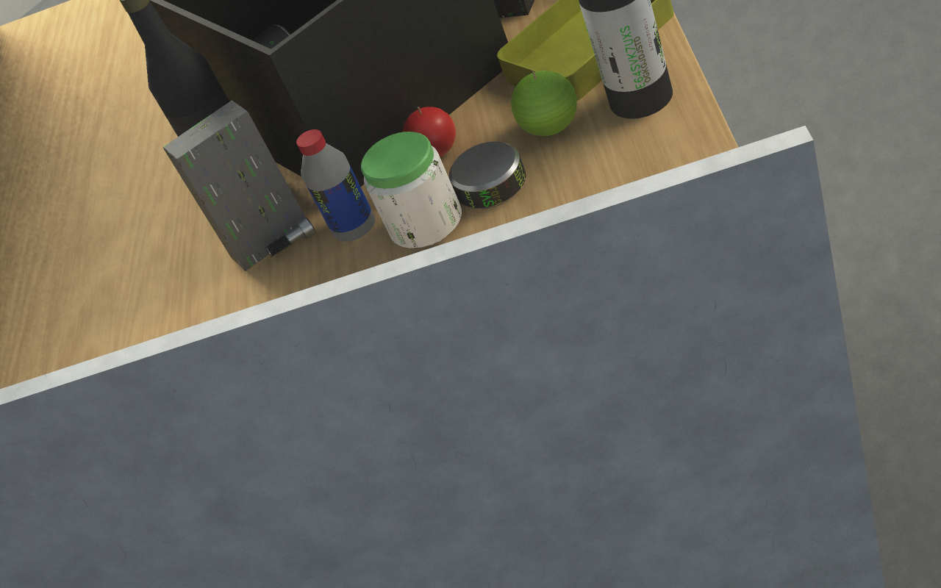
The box near (x=235, y=183) has a depth from the camera of 4.6 feet.
The bottle near (x=334, y=188) has a depth from the camera of 4.6 feet.
Pixel (x=435, y=101) has a depth from the camera of 5.1 feet.
The bolt near (x=292, y=237) has a depth from the camera of 4.8 feet.
Pixel (x=287, y=27) has a depth from the camera of 6.0 feet.
The can near (x=487, y=175) has a depth from the camera of 4.6 feet.
The Euclidean distance from the box near (x=235, y=183) to the bolt near (x=292, y=237) measures 0.3 feet.
